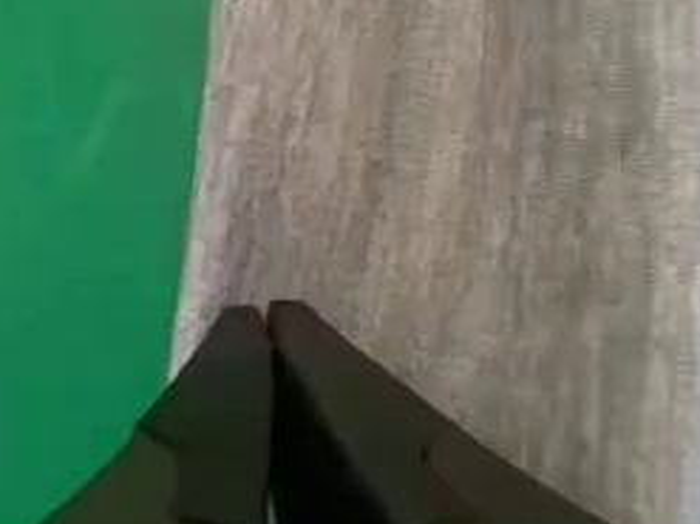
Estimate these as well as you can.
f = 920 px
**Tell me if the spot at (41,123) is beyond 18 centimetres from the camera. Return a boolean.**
false

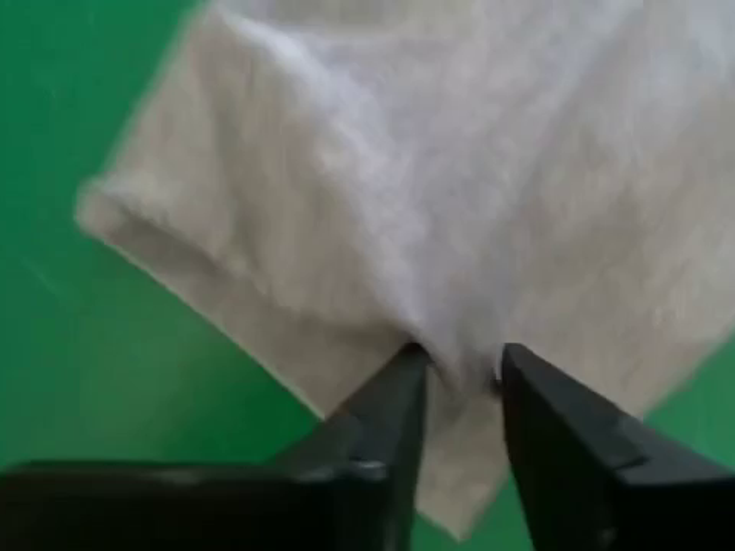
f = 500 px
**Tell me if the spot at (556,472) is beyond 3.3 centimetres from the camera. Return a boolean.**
true

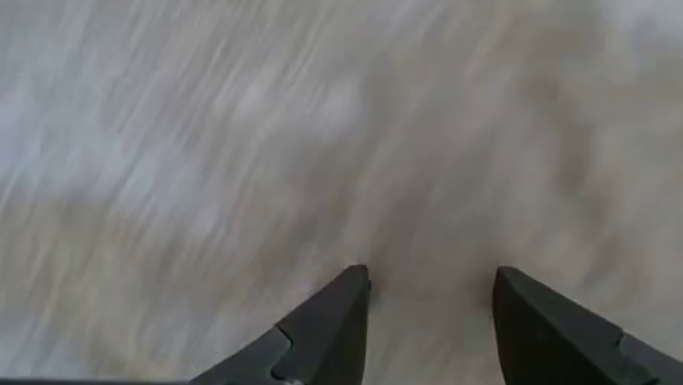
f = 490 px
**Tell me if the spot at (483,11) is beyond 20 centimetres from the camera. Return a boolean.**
false

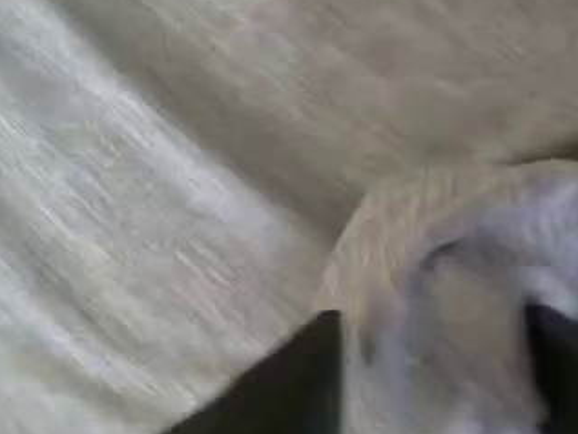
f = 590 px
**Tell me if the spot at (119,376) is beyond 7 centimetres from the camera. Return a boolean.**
true

